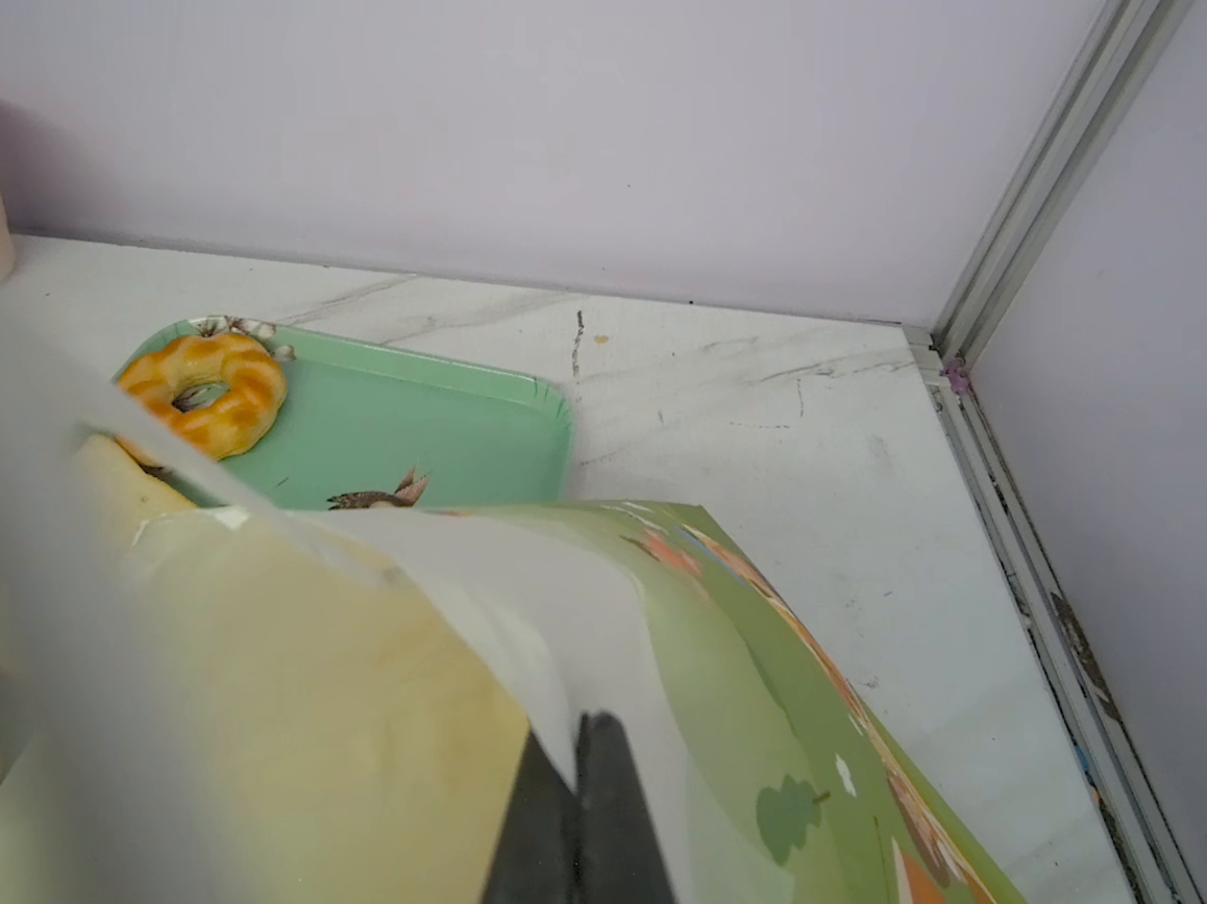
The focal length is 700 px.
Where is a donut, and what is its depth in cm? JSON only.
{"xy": [230, 359], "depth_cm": 47.0}
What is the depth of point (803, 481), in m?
0.476
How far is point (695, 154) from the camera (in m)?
0.538
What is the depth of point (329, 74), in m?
0.517
